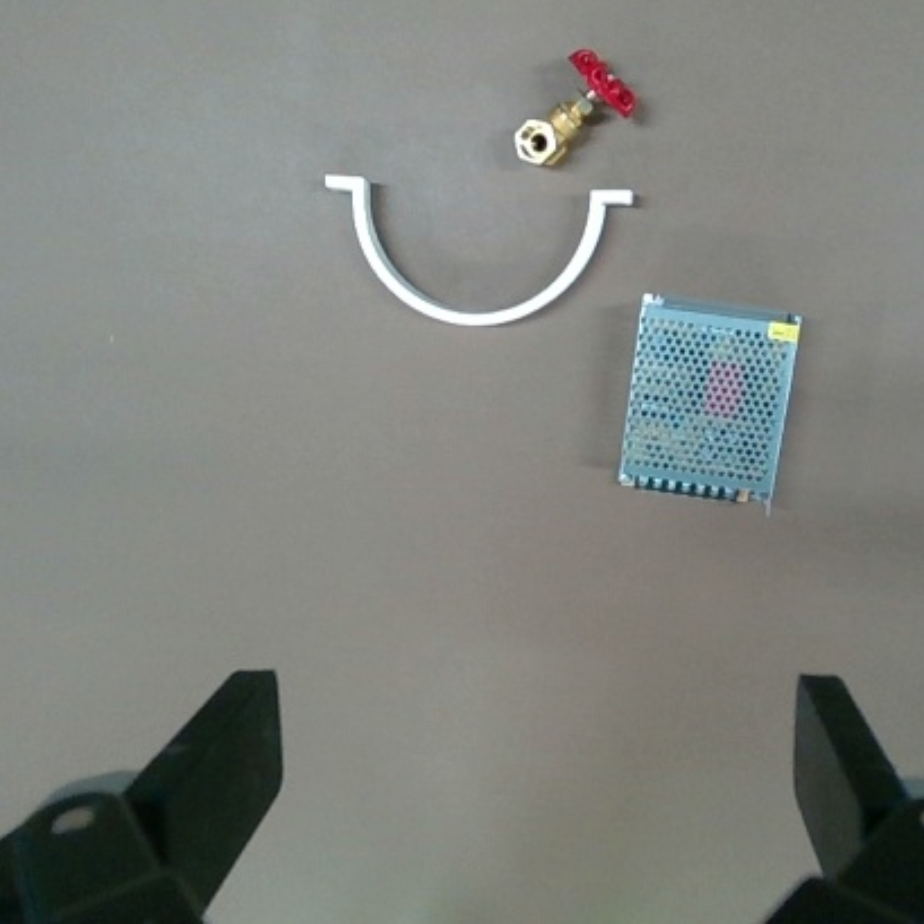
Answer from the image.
| gap fingertips the red handle at (602,82) | 17.2in |
